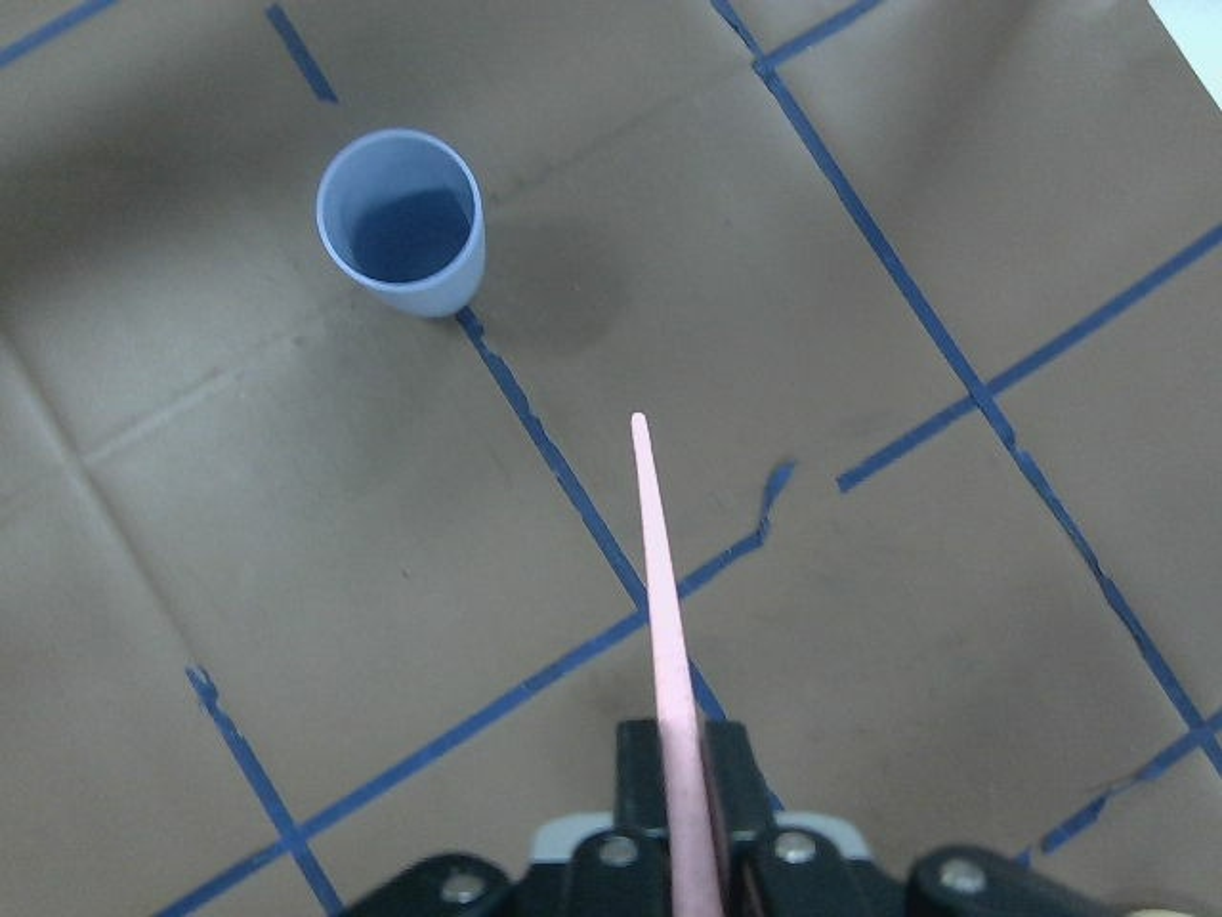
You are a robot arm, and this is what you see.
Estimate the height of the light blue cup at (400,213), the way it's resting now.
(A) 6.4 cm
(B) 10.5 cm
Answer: B
